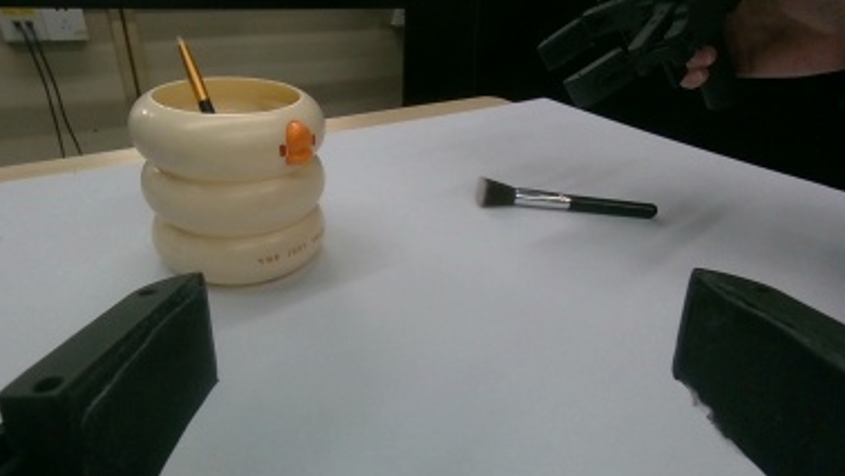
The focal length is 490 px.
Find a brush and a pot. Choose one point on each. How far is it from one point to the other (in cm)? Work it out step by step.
Brush: at (564, 202), depth ≈ 39.5 cm
Pot: at (226, 177), depth ≈ 24.1 cm
Difference in the image plane ≈ 22.2 cm
Depth difference = 39.5 − 24.1 = 15.4 cm
Straight-line distance = √(difference in the image plane² + depth difference²) = √(22.2² + 15.4²) = 27.0 cm
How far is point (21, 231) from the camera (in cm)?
31.5
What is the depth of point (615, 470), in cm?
19.8
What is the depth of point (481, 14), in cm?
147.0
